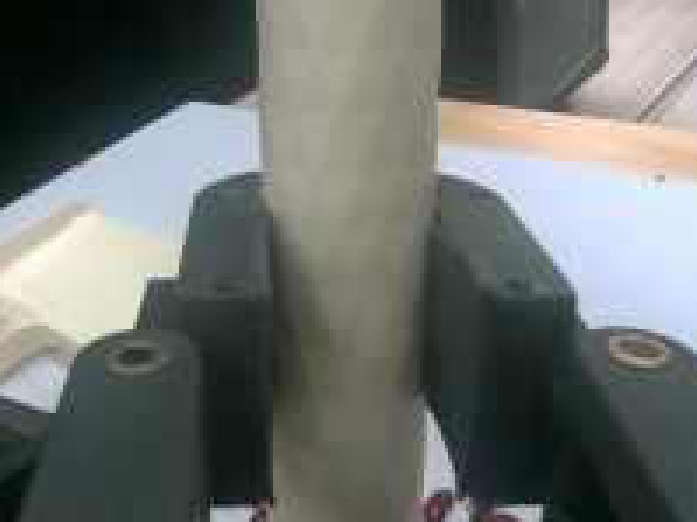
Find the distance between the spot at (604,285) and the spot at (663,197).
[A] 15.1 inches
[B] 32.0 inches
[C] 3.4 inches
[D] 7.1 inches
C
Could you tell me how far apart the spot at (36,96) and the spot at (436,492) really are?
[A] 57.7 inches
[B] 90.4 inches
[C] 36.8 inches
C
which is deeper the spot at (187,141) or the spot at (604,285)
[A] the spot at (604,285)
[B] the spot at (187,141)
B
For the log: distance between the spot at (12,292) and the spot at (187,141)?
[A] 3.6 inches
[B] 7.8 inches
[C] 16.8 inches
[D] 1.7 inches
B
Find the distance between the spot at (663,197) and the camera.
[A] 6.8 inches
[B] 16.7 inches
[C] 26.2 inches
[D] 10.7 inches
B
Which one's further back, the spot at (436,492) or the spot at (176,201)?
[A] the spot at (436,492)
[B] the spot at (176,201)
B
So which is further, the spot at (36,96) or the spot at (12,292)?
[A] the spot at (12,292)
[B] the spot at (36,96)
B
